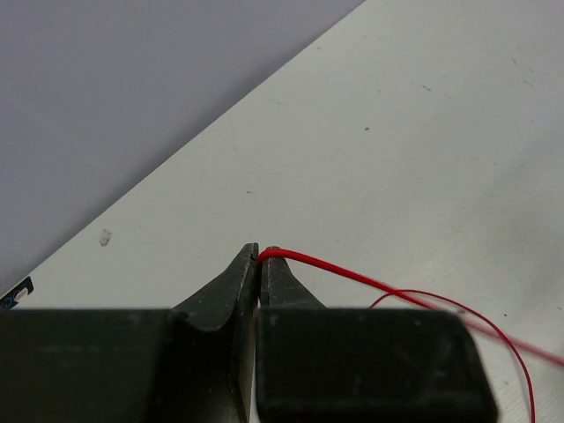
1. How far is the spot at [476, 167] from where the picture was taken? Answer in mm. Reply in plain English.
The camera is separated from the spot at [476, 167] by 459 millimetres.
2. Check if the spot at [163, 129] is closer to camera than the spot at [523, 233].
no
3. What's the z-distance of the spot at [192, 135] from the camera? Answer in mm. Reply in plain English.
The camera sees the spot at [192, 135] at a depth of 634 millimetres.
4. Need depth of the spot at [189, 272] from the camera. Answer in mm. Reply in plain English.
From the viewpoint of this photo, the spot at [189, 272] is 521 millimetres away.
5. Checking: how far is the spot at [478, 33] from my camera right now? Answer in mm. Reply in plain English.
The camera is separated from the spot at [478, 33] by 541 millimetres.
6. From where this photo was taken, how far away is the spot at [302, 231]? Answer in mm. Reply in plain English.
The estimated depth of the spot at [302, 231] from the camera is 495 millimetres.
